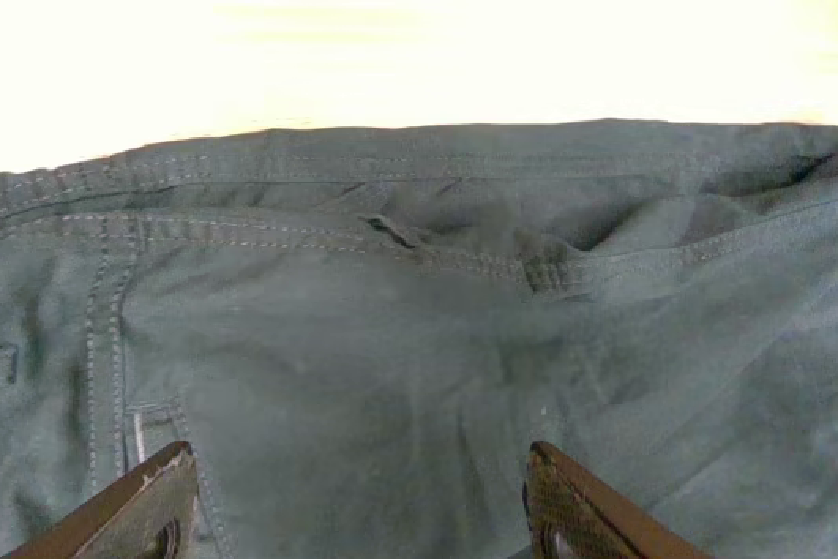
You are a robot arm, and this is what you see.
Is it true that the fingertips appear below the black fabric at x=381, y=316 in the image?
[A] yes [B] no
A
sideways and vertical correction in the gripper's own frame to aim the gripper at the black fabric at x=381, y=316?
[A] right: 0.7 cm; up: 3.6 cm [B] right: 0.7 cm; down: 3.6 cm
B
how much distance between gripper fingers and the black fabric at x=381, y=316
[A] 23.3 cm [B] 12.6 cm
B
